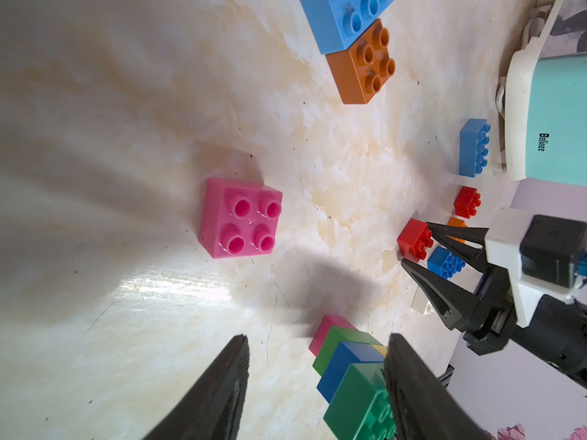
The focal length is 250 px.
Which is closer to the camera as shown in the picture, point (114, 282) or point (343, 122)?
point (114, 282)

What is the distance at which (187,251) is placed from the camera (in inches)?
4.90

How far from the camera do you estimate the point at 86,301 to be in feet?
0.349

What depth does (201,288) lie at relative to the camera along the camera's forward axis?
13.5cm

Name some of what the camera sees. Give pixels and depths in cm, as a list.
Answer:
- loose pink brick (241, 218): 10.9 cm
- small red brick (413, 237): 25.3 cm

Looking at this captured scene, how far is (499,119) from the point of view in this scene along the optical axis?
0.364 m

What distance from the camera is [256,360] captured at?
0.176 m

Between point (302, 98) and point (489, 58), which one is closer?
point (302, 98)

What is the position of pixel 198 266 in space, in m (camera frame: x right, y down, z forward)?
(-0.047, 0.022, 0.130)

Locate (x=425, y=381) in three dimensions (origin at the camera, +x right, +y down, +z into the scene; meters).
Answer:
(0.038, 0.043, 0.068)

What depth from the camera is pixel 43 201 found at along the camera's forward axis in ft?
0.295

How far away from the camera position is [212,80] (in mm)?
108

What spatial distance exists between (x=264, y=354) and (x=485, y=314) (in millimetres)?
182

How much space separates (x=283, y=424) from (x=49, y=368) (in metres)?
0.181

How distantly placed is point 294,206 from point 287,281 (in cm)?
5.0

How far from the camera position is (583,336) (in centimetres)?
17.7

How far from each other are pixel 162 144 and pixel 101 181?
25 millimetres

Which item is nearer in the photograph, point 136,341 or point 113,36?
point 113,36
